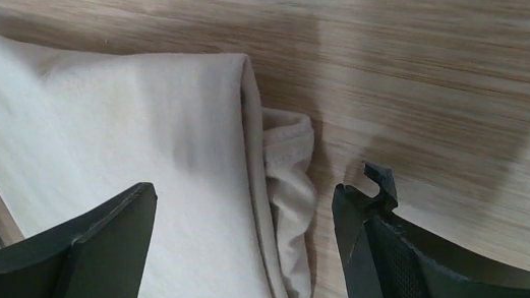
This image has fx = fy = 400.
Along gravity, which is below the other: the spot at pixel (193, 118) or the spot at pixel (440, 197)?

The spot at pixel (440, 197).

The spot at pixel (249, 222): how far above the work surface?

2.6 centimeters.

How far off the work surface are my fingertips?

2.6 centimeters.

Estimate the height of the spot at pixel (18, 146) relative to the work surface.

2.4 centimeters.

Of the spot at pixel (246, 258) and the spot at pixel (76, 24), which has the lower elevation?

The spot at pixel (76, 24).

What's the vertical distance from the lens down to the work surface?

11.9 centimeters.

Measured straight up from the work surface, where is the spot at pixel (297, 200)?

1.5 centimeters.

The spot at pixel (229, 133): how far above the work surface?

2.5 centimeters.

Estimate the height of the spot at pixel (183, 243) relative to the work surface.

2.4 centimeters.

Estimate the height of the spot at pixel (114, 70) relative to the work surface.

2.3 centimeters.

